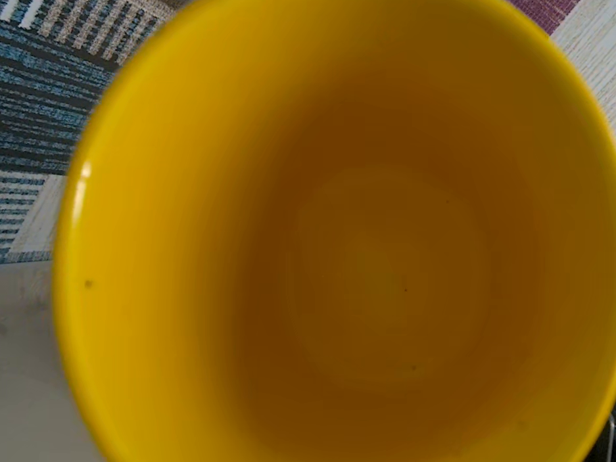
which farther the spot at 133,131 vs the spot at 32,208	The spot at 32,208
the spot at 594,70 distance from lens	583 millimeters
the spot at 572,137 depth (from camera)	60 millimeters
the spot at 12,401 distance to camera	469 millimeters
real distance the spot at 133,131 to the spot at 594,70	709 millimeters
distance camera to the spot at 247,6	67 millimeters
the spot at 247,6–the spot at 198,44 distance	9 millimeters
